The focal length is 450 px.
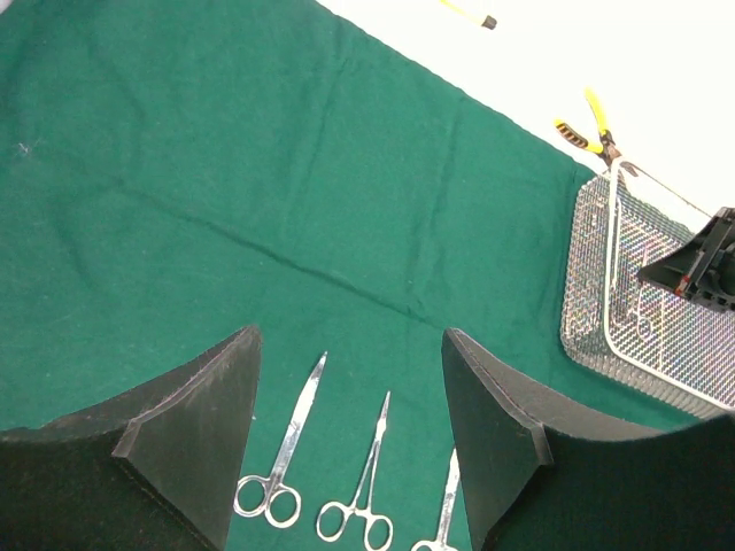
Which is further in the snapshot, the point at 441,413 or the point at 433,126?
the point at 433,126

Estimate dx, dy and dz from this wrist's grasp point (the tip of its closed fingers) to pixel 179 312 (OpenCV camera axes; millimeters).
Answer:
(-144, 6, 203)

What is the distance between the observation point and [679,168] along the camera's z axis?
68.6 centimetres

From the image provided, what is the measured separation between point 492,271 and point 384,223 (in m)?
0.131

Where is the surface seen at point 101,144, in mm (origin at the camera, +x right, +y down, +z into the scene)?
(-220, -112, 363)

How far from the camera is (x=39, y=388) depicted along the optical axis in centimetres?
30.4

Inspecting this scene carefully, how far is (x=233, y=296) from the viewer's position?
372 millimetres

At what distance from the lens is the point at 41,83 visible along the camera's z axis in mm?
358

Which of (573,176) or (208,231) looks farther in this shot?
(573,176)

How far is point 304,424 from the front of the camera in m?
0.367

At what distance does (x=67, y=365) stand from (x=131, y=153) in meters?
0.176

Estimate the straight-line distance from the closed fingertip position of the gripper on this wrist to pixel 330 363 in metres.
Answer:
0.246

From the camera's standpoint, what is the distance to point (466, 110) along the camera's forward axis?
20.95 inches

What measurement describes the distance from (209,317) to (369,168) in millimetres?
215

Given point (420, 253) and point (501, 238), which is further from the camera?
point (501, 238)

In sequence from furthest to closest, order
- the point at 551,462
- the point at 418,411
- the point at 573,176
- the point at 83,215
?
the point at 573,176, the point at 418,411, the point at 83,215, the point at 551,462

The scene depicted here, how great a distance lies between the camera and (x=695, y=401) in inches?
19.19

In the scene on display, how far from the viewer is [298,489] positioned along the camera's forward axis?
352mm

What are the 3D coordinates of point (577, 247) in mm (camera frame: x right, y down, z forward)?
(240, -40, 522)

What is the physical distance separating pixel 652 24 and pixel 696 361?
572 mm

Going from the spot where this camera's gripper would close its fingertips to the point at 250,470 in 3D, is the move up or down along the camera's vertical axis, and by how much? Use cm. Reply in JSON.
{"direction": "down", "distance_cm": 12.6}

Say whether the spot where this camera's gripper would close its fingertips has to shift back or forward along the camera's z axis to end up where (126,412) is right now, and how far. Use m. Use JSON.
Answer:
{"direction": "back", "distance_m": 0.069}

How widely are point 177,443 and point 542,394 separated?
2.85 inches

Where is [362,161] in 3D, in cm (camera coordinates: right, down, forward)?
(-0.9, -12.2, 45.6)

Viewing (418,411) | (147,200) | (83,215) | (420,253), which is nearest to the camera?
(83,215)

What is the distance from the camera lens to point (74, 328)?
0.321 m
